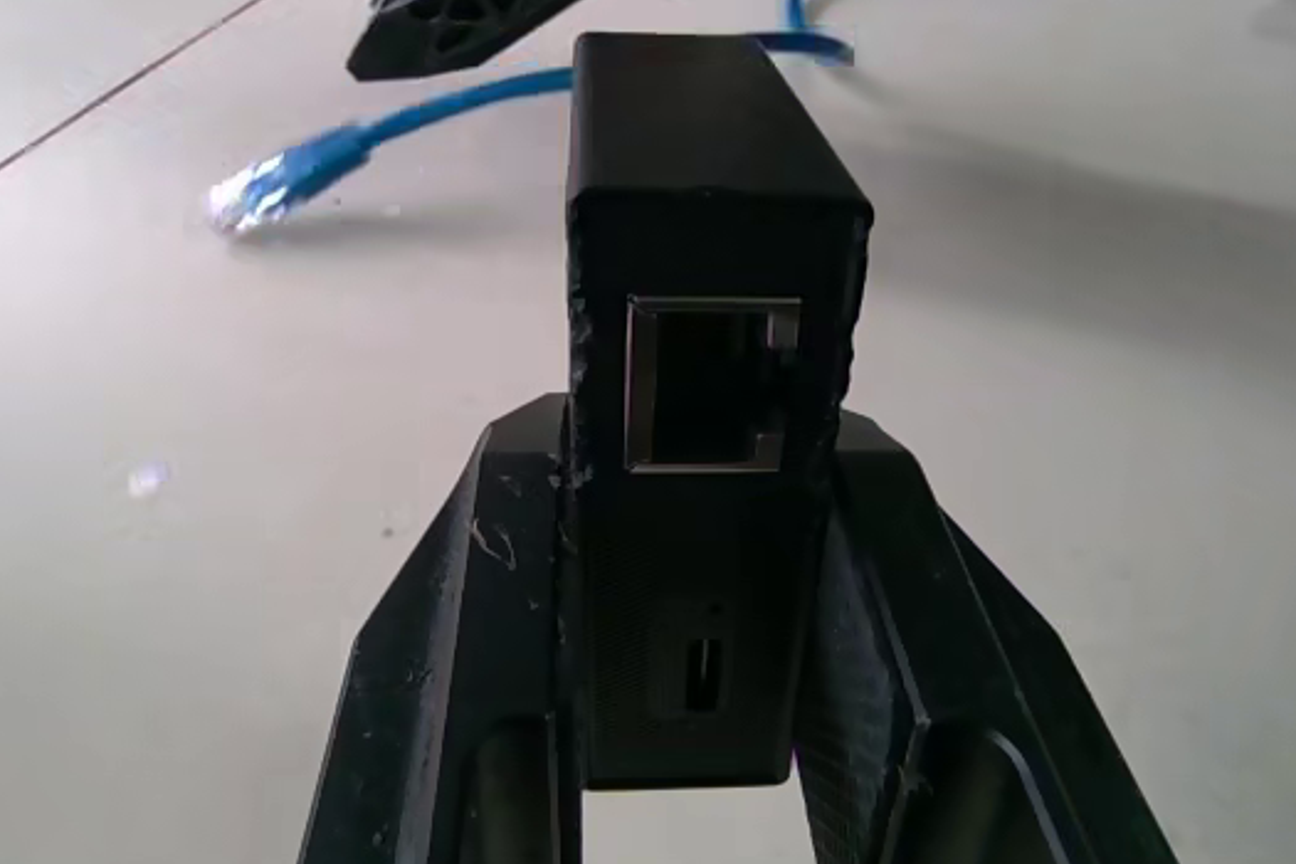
The small black box at [717, 218] has a width of 2.0 cm.
In real life, the small black box at [717, 218] is about 7.2 cm long.
The small black box at [717, 218] appears at a camera distance of 6.9 cm.
